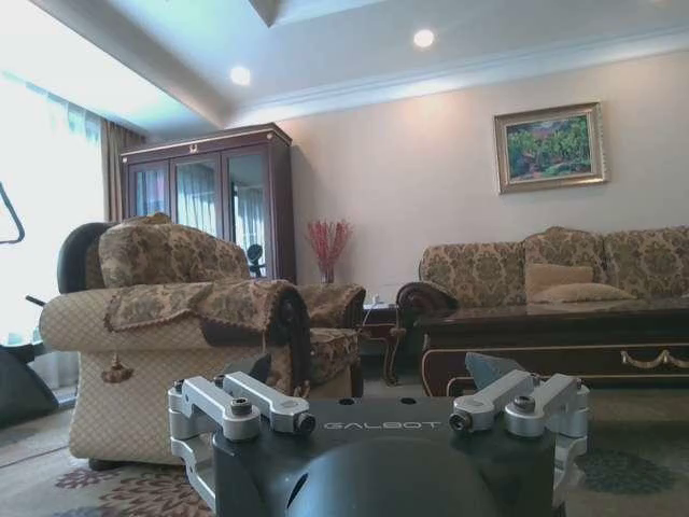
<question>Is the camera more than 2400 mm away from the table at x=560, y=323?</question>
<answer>no</answer>
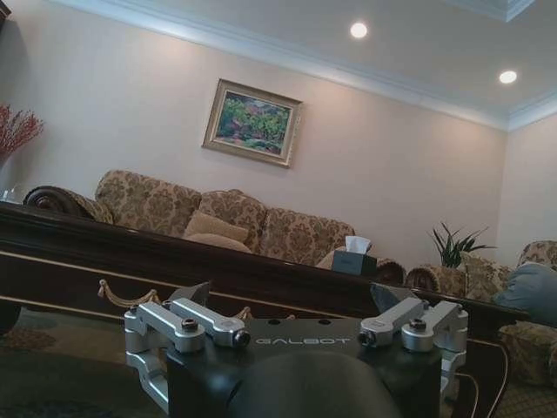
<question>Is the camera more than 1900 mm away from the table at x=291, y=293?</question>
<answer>no</answer>
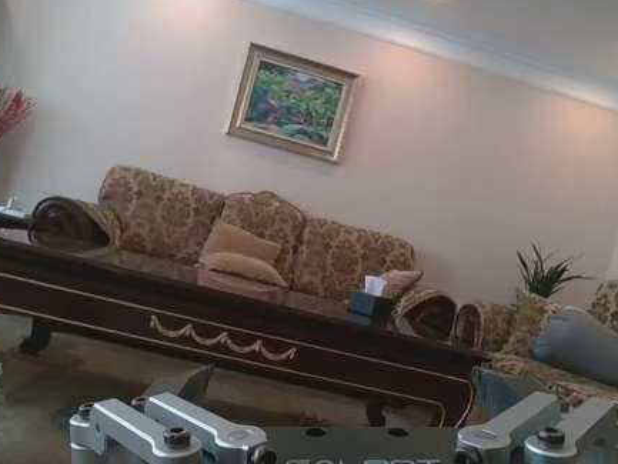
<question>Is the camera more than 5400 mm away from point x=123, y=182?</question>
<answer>no</answer>
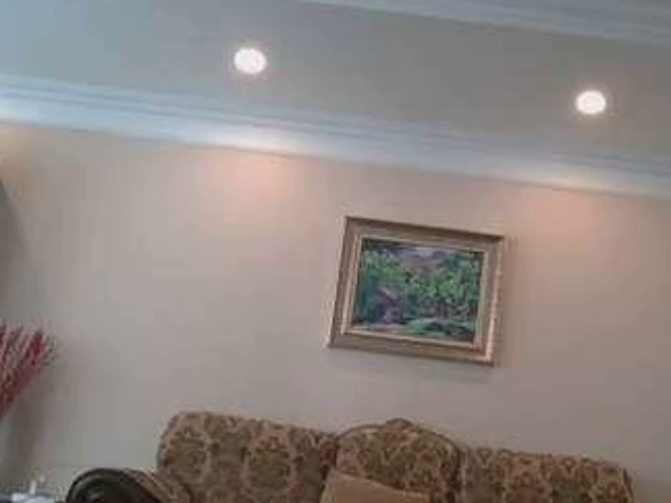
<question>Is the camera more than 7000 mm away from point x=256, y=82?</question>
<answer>no</answer>
